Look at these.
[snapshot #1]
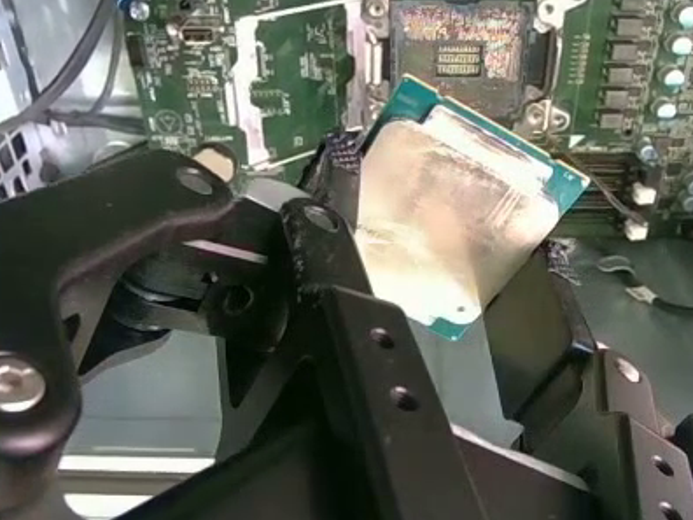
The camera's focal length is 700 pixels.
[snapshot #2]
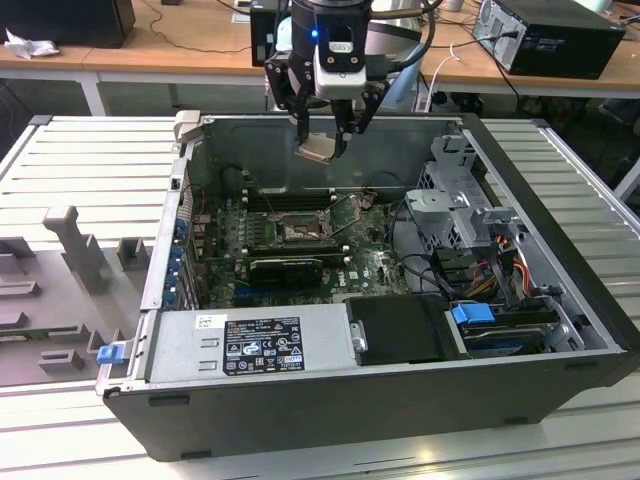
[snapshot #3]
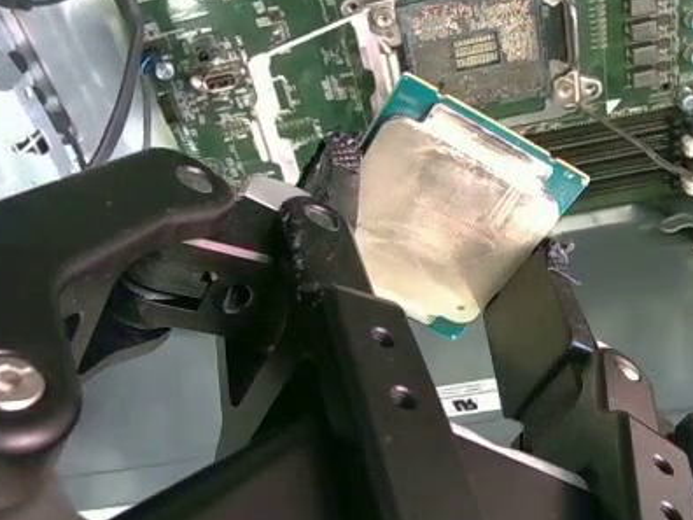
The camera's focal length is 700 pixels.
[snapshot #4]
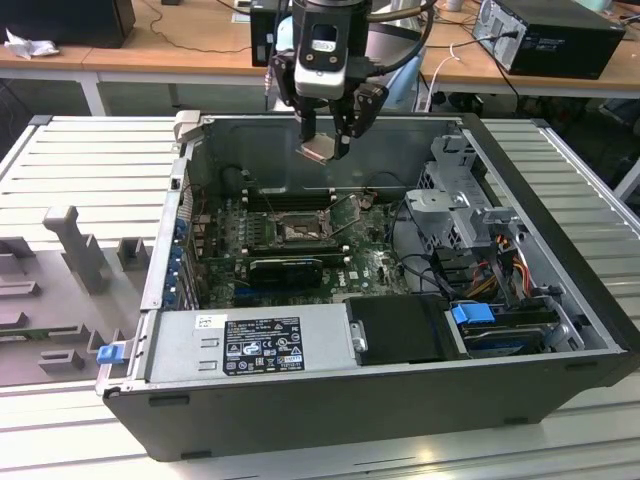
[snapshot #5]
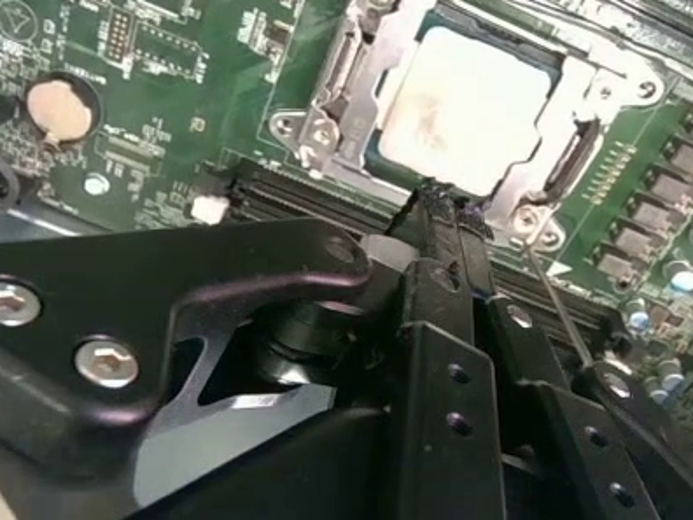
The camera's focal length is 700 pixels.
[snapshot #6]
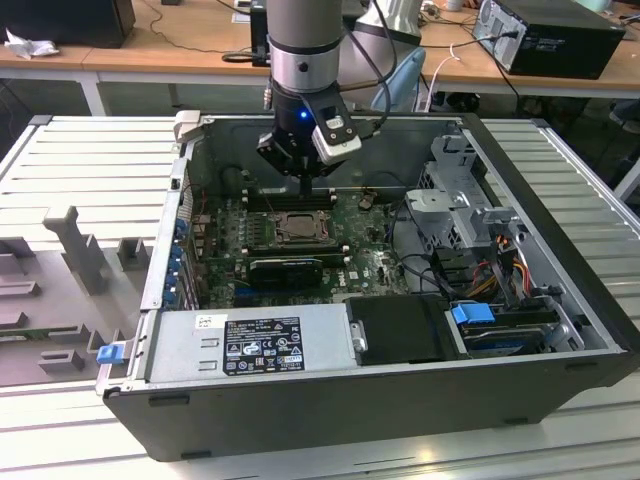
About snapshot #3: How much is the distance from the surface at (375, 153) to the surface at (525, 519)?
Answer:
7.9 centimetres
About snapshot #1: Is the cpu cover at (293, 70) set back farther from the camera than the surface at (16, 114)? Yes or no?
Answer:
yes
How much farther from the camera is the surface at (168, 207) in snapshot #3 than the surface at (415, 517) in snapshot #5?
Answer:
3.2 centimetres
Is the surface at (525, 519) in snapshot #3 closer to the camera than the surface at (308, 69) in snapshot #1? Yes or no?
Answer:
yes
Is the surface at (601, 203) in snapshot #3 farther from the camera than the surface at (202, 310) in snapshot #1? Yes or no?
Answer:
yes
